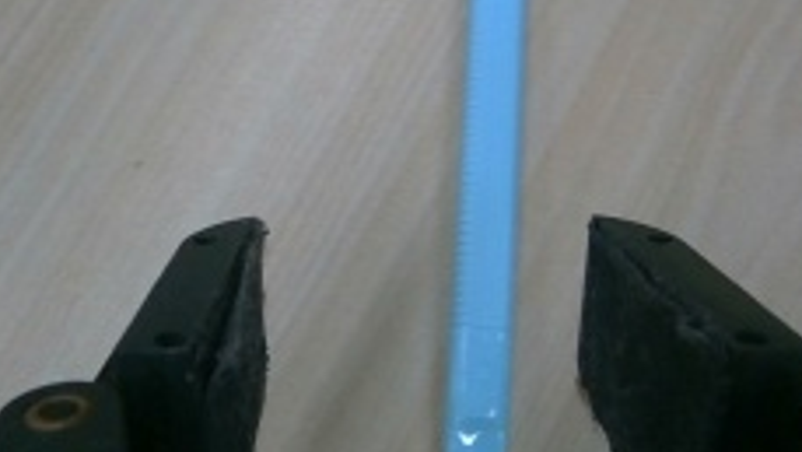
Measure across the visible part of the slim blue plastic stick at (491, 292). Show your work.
Real span ≈ 1.1 cm
Endpoints: (457, 291), (513, 294)
Span in pixels = sqrt((513 - 457)^2 + (294 - 291)^2) = 56 px
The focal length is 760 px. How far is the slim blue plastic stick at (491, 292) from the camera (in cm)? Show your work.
Depth = focal length * real span / span in pixels = 760 * 1.1 / 56 = 14.9 cm
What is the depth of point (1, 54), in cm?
16.6
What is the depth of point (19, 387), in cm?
15.5
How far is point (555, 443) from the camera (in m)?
0.15
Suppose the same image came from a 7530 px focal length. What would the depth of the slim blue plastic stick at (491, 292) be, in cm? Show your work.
Depth = focal length * real span / span in pixels = 7530 * 1.1 / 56 = 147.9 cm
